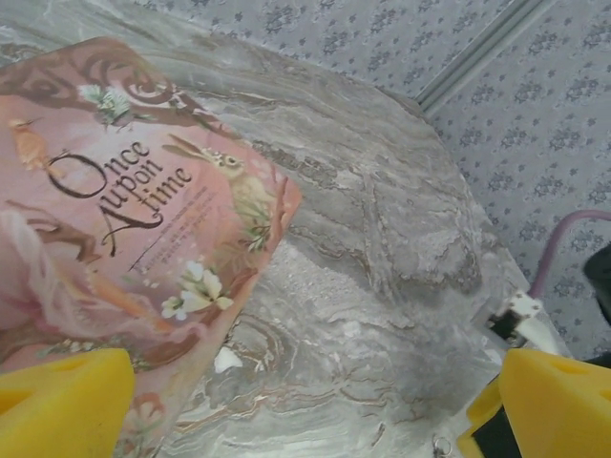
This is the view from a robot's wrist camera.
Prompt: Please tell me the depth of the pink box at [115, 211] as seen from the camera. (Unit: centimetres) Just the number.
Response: 19.3

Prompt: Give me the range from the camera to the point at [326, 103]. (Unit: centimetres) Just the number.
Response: 56.8

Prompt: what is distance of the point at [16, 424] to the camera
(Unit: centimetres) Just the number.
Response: 6.0

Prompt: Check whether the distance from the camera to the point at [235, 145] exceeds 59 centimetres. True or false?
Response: false

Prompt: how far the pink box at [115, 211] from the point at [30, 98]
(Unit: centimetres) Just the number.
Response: 7.8

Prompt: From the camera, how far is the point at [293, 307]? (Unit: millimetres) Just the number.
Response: 335

